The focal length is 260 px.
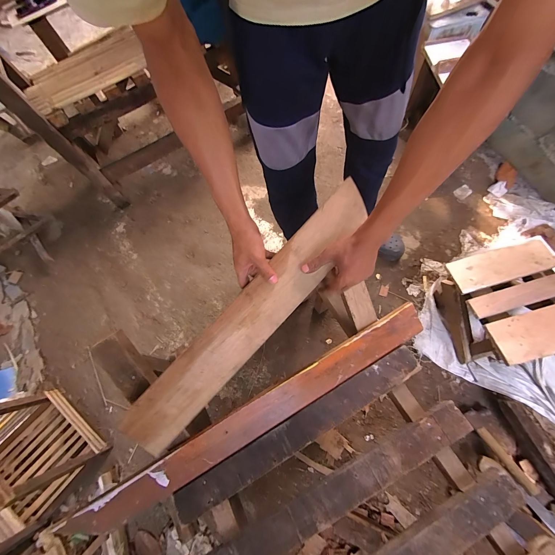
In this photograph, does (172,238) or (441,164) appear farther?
(172,238)

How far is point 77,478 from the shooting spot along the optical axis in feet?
2.764

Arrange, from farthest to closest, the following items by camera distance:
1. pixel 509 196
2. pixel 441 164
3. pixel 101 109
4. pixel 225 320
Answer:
pixel 509 196
pixel 101 109
pixel 225 320
pixel 441 164

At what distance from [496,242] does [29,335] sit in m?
1.936

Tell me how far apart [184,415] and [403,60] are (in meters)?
0.760

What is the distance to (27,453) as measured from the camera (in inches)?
33.22

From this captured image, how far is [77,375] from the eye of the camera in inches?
38.59

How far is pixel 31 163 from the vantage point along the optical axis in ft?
4.995

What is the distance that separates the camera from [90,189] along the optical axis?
1354mm

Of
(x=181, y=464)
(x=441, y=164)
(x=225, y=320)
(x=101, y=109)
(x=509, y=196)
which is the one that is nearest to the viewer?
(x=441, y=164)

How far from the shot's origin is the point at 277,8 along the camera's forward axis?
0.371 m

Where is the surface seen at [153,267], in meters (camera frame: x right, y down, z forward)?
(-0.561, -0.047, 1.161)

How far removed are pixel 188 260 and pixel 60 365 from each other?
2.046ft

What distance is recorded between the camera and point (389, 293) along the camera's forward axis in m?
1.035

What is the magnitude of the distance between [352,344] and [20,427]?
3.690 ft

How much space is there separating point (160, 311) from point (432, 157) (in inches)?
41.33

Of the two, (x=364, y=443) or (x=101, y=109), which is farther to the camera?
(x=101, y=109)

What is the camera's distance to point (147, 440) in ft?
1.575

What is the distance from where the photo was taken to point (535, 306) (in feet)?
2.435

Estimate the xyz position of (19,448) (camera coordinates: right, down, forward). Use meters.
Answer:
(-0.845, 0.558, 0.842)

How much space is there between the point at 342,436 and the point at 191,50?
102.7 cm

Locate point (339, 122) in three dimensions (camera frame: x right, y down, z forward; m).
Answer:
(0.337, -0.843, 1.395)

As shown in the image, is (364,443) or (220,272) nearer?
(364,443)
